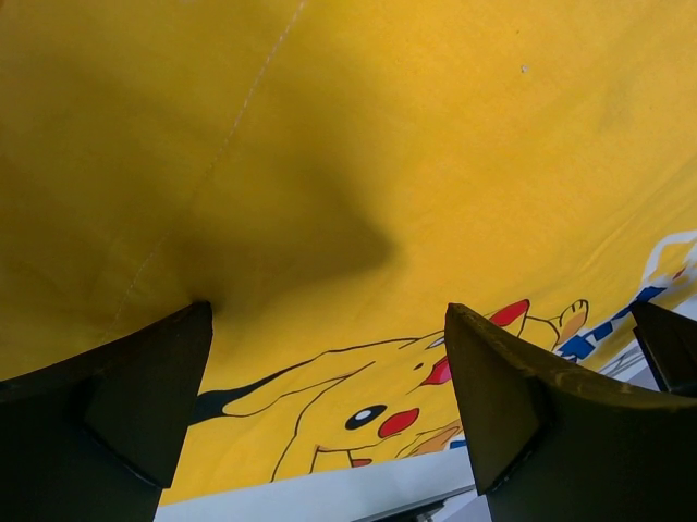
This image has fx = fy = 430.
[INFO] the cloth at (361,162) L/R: Right.
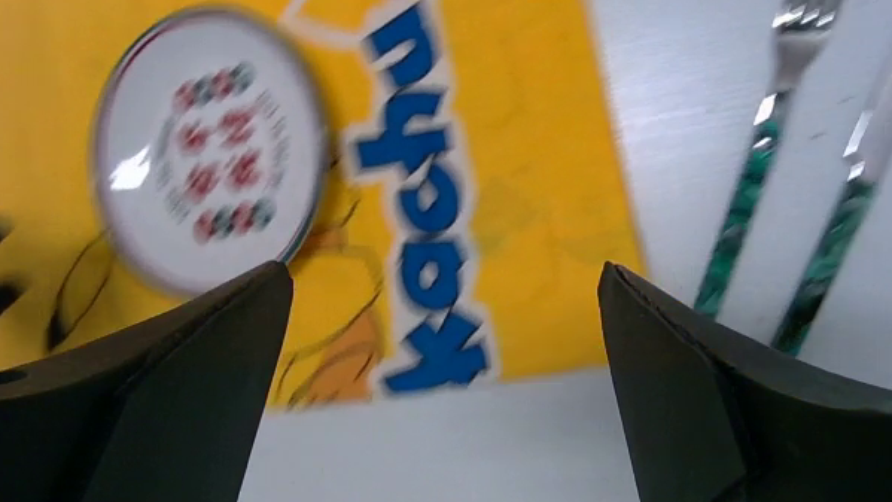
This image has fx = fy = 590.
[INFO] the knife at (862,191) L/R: Right.
